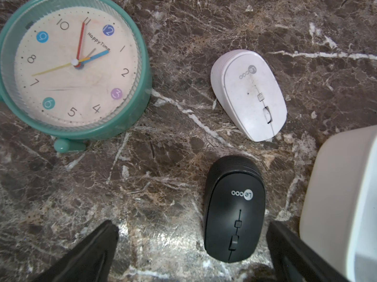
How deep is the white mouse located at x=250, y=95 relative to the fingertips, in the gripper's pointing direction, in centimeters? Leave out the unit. 9.7
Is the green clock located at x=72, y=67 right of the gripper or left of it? left
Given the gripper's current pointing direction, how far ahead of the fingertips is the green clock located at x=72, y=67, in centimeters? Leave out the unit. 9.4
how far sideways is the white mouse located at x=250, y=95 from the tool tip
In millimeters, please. 57 to the right
